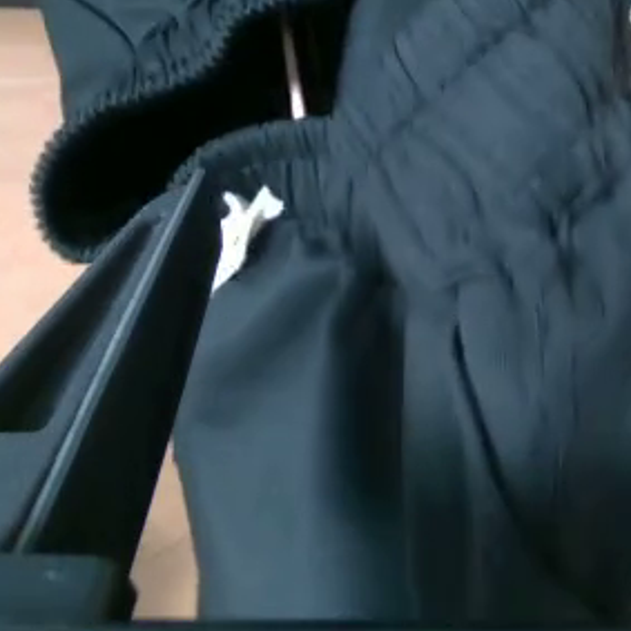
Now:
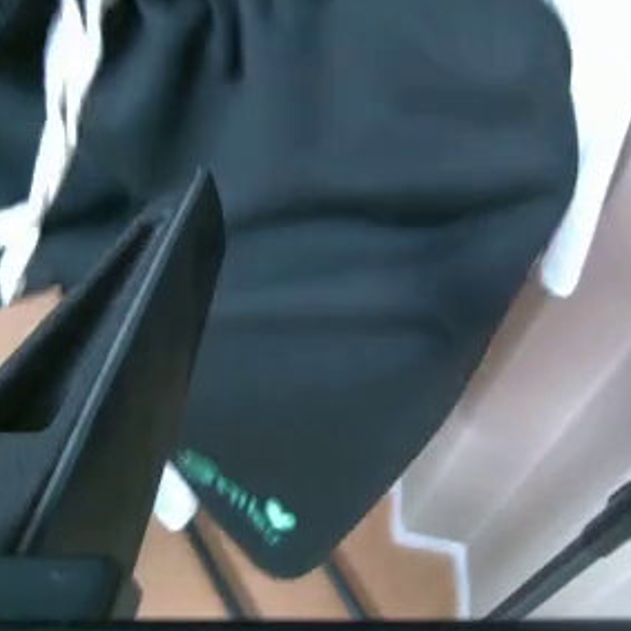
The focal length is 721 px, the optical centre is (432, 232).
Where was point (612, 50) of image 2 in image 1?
out of view
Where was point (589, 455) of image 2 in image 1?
out of view
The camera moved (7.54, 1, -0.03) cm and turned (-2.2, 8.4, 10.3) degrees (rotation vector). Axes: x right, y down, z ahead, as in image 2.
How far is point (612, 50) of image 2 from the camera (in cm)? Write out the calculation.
In image 1: out of view, so can't triangulate
Depth by eye ~ 57.4 cm
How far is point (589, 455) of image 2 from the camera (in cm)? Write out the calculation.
In image 1: out of view, so can't triangulate
Depth by eye ~ 92.3 cm
